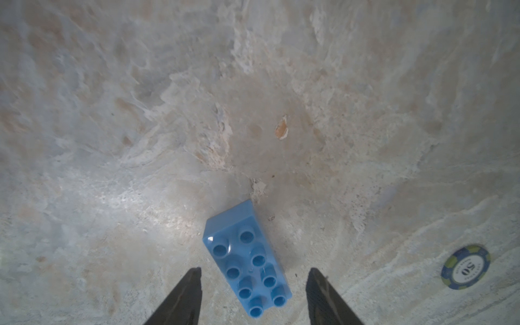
To be in line with the blue slab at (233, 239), the fingertips should slide 1.1 centimeters to the left.
The approach depth from the fingertips to the poker chip is about 4.2 centimeters.
The lateral correction needed for the poker chip is to the right.
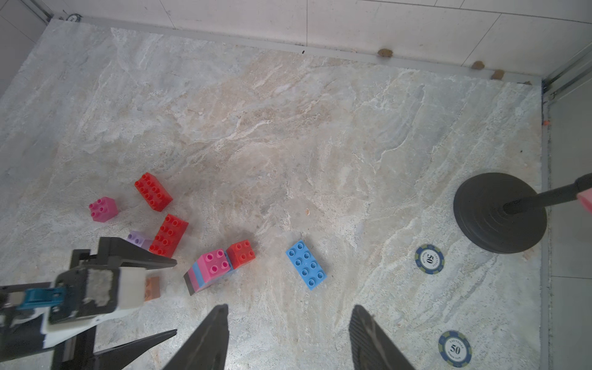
To be in line with the poker chip at (428, 255), the fingertips should slide 21.2 centimeters to the right.
The approach depth from the fingertips to the small red square lego brick at (149, 187) is about 27.9 centimeters.
The lateral correction needed for the blue brick at (311, 273) is to the right.
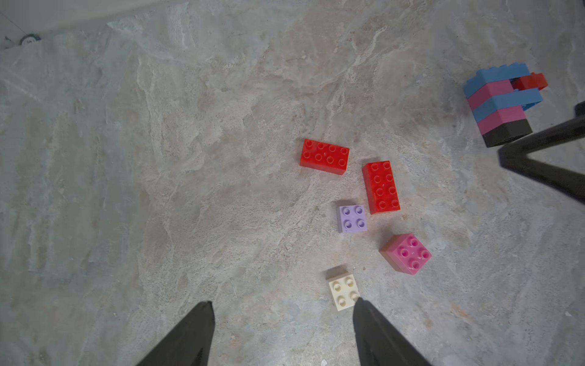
To be in line with the pink brick at (405, 252), the fingertips should slide 13.9 centimeters to the right.
The approach depth from the fingertips to the lilac brick at (350, 214) is about 15.3 centimeters.
The lateral correction needed for the lilac brick at (350, 214) is to the right.
